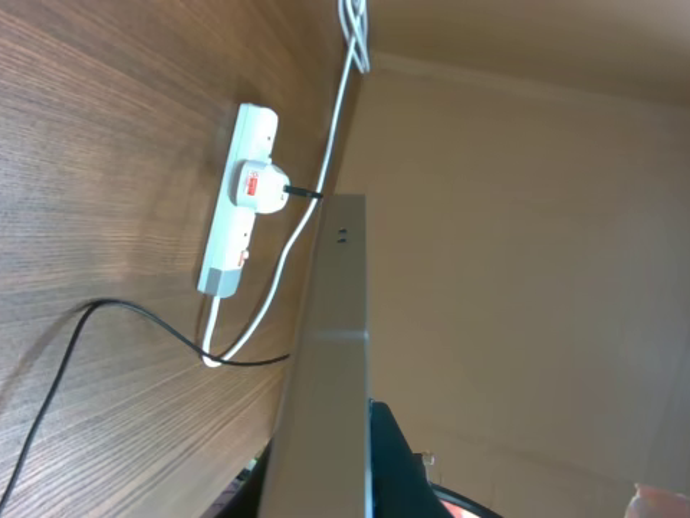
Quick one: depth of pixel x=176, y=325, in centimeters? -> 47.2
Which has the lower depth value, pixel x=328, y=120 or pixel x=190, y=354? -> pixel x=190, y=354
Depth to pixel x=220, y=491, please. Report lengths in centimeters. -> 73.8
camera to pixel x=512, y=194 distance pls
Report lengths in centimeters. -> 81.2
